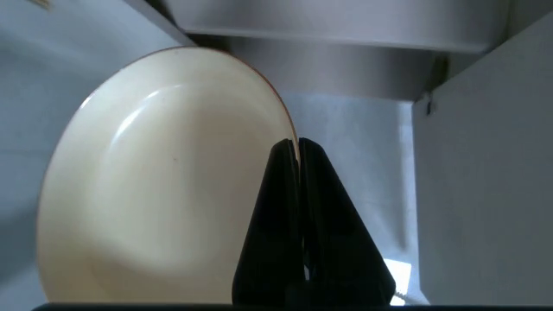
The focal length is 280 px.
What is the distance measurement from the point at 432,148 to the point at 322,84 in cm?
26.9

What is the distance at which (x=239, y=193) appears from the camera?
17.3 centimetres

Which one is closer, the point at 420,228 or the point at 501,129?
the point at 501,129

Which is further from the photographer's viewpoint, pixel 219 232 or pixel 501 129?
pixel 501 129

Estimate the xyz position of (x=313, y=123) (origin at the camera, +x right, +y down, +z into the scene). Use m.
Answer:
(0.101, -0.083, 0.766)

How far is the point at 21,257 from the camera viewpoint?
0.686 m

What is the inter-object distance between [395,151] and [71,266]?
2.294 feet

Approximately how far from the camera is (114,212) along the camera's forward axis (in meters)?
0.175

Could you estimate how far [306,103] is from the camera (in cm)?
77.0

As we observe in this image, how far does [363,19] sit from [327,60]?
0.281 m

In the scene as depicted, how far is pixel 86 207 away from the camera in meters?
0.170

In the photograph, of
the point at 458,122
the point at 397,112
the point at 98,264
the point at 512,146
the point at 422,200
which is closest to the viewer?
the point at 98,264

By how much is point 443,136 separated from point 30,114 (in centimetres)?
82.9

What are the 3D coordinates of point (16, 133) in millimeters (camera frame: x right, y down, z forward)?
(-564, -47, 615)

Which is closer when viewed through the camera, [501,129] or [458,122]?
[501,129]

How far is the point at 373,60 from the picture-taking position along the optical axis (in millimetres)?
606

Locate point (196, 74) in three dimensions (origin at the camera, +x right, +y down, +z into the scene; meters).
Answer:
(-0.049, -0.049, 0.174)

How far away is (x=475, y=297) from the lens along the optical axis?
0.334m

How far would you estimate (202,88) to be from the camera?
0.178m

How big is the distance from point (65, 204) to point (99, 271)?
1.73 inches

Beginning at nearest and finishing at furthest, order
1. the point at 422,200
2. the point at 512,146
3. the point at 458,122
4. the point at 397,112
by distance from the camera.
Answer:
the point at 512,146
the point at 458,122
the point at 422,200
the point at 397,112

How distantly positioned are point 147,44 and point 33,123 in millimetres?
438

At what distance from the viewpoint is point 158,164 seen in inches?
7.29
